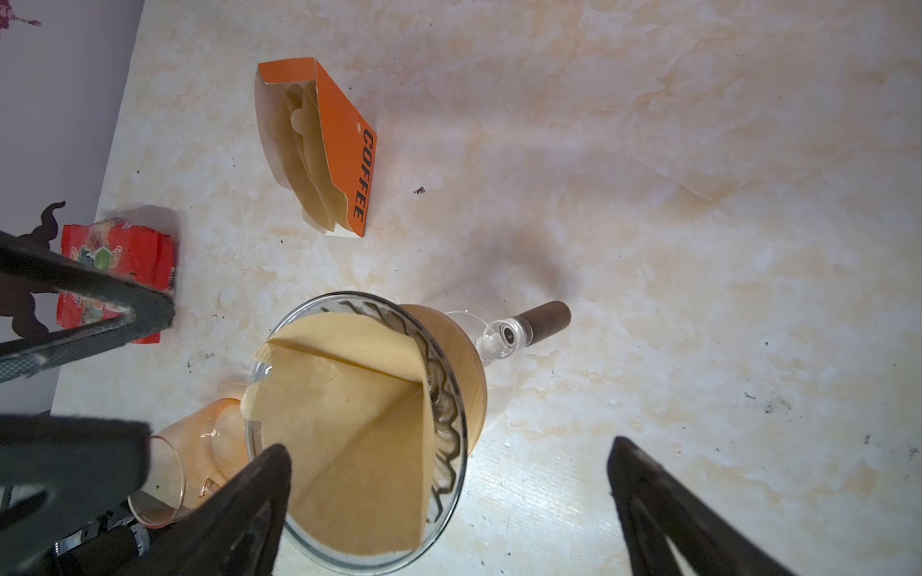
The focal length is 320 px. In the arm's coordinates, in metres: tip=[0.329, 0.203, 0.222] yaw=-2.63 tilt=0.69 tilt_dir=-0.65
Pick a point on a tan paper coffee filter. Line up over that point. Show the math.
Tan paper coffee filter: at (341, 399)
Spot straight below the gripper: (472, 424)
Error right in the image ≈ -0.077 m
Error up in the image ≈ 0.001 m
Image right, in the arm's axes = (cos(yaw), sin(yaw)) = (cos(-2.63), sin(-2.63)) = (-0.872, -0.490)
Image up, in the arm's axes = (-sin(yaw), cos(yaw)) = (0.490, -0.872)
Move = error right · image right + error up · image up = -0.077 · (-0.872, -0.490) + 0.001 · (0.490, -0.872) = (0.068, 0.037) m
Goal = tip + move = (0.329, 0.203) + (0.068, 0.037) = (0.397, 0.240) m
Length of the move = √(0.068² + 0.037²) = 0.077 m
Already lined up (within 0.02 m)? 0.077 ≥ 0.02, so no
